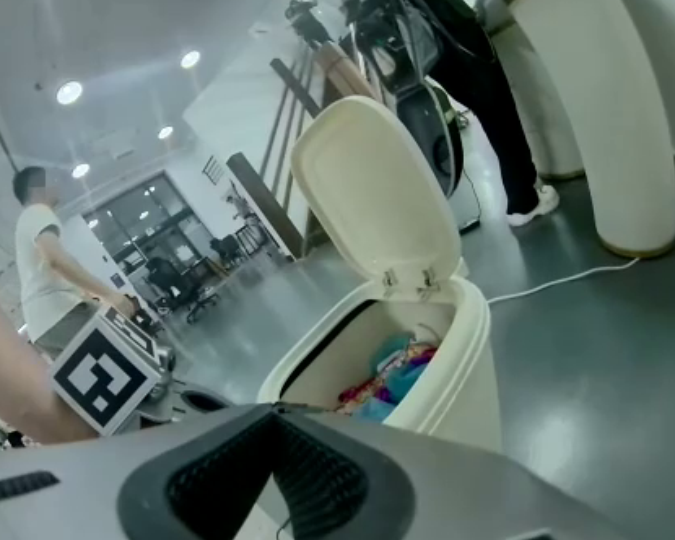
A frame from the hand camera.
the bin seen at (461, 384) depth estimate: 21 centimetres
distance from camera to point (106, 396): 11 centimetres
estimated depth of point (357, 329): 41 centimetres
camera range to point (277, 220): 267 centimetres
more distant of point (64, 413) / point (387, 130): point (387, 130)
point (101, 345) depth (from camera): 12 centimetres
point (441, 391) z-depth: 20 centimetres
